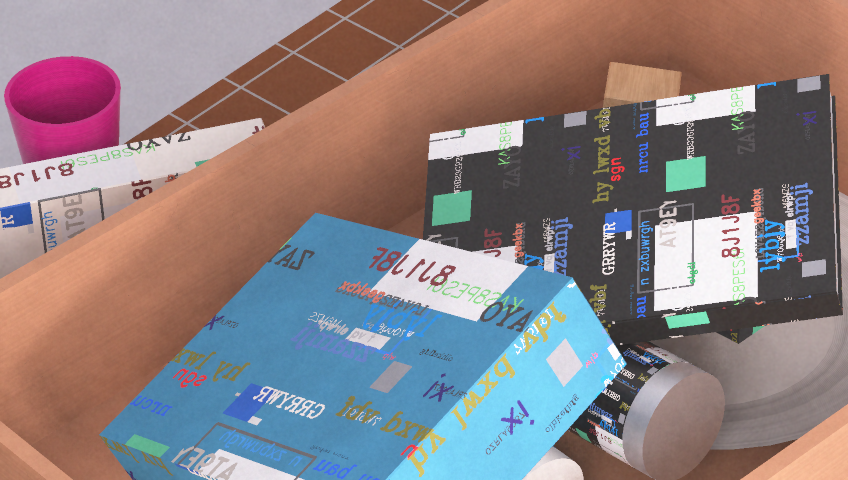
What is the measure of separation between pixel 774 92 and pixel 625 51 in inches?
10.20

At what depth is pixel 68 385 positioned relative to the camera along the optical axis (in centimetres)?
192.3

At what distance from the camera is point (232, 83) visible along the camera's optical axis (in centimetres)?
218.4

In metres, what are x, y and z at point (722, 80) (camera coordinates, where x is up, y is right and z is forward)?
(0.101, 0.189, 2.148)

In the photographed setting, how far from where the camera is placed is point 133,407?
1.754m

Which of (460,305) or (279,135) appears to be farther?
(279,135)

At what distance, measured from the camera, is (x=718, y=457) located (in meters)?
1.899

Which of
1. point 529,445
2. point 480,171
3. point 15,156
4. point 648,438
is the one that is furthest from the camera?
point 15,156

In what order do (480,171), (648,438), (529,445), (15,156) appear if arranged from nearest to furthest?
(529,445) < (648,438) < (480,171) < (15,156)

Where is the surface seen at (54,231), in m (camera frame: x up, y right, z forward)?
(0.005, -0.216, 1.986)

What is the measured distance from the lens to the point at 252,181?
1951mm

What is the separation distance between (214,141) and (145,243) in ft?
0.385

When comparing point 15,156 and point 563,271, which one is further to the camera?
point 15,156

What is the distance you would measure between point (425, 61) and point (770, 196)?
0.853 feet

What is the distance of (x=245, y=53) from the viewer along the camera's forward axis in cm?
322.9

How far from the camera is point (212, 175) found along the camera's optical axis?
1924mm

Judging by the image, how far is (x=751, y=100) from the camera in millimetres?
1899

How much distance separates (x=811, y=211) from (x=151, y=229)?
370 millimetres

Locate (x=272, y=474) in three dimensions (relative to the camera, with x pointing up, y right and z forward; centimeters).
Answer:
(-11.3, -7.3, 164.3)

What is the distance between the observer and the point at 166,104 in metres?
3.172

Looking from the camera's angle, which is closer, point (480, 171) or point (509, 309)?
point (509, 309)

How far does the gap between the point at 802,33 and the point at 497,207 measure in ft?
0.895

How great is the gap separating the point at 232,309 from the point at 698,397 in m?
0.256
